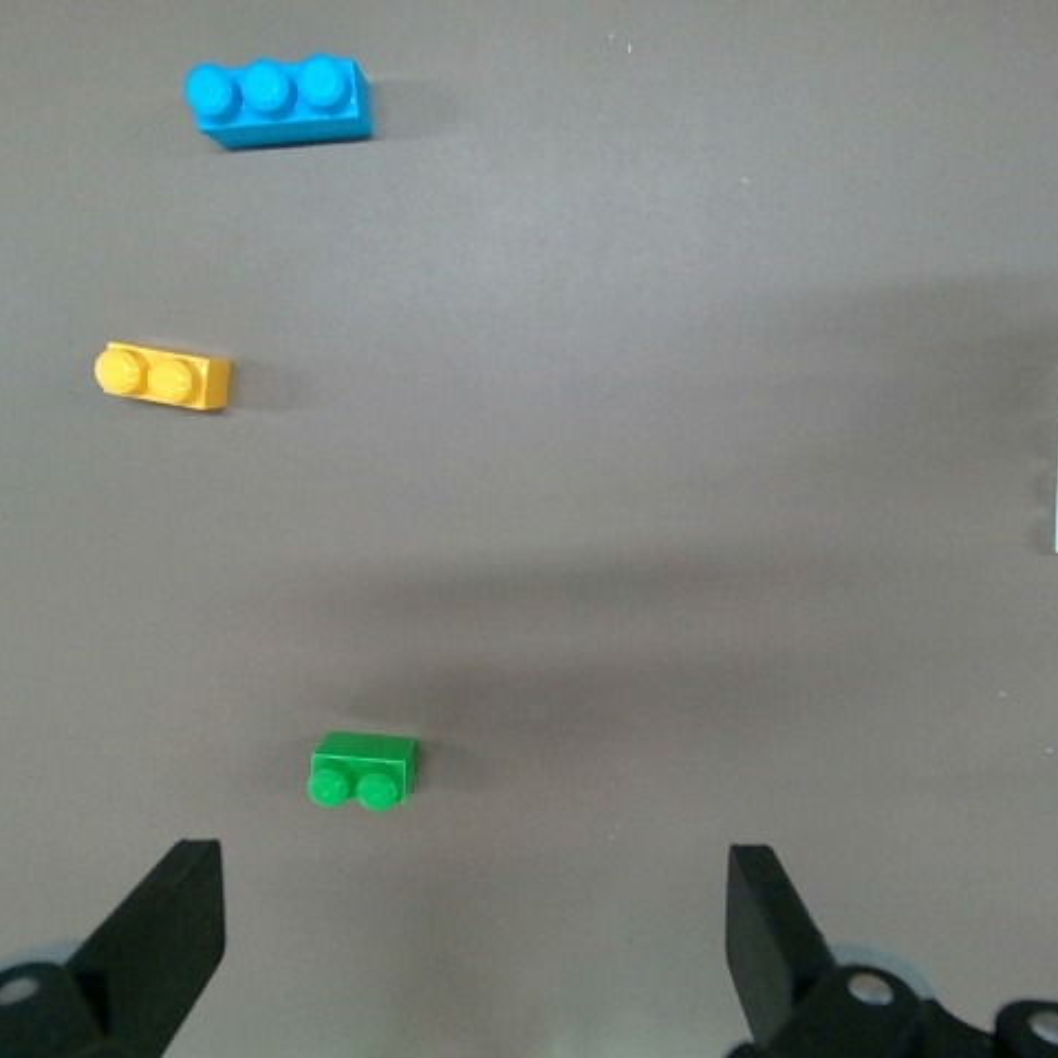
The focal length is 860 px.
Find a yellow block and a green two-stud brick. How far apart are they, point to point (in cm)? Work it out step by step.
Yellow block: at (166, 375), depth ≈ 50.1 cm
Green two-stud brick: at (362, 772), depth ≈ 55.5 cm
Gap across the image ≈ 26.9 cm
Depth gap = 55.5 - 50.1 = 5.4 cm
Distance = sqrt(gap across the image^2 + depth gap^2) = sqrt(26.9^2 + 5.4^2) = 27.4 cm
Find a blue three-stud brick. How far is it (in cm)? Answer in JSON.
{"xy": [278, 100], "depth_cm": 46.9}
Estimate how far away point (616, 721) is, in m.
0.586
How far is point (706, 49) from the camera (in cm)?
50.6
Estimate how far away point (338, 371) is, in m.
0.546
